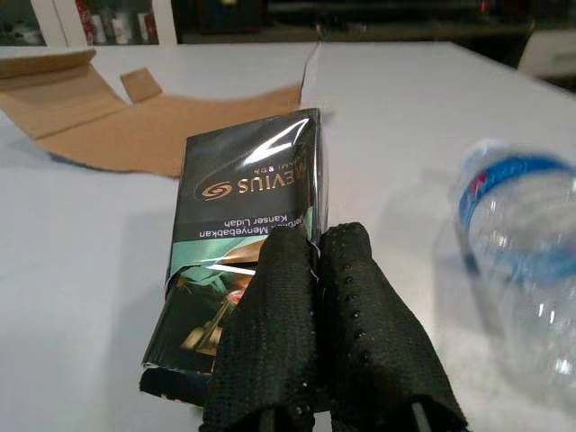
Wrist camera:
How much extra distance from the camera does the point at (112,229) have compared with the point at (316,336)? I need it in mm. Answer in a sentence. The gap is 134 millimetres.
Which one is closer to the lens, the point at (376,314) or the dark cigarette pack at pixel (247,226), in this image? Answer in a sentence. The nearer one is the point at (376,314).
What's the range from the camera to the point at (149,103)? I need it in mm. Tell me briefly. Around 359 millimetres.
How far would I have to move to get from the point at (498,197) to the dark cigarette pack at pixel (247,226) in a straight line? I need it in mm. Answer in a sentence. I'd say 113 millimetres.
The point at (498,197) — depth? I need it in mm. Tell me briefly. Looks like 159 millimetres.
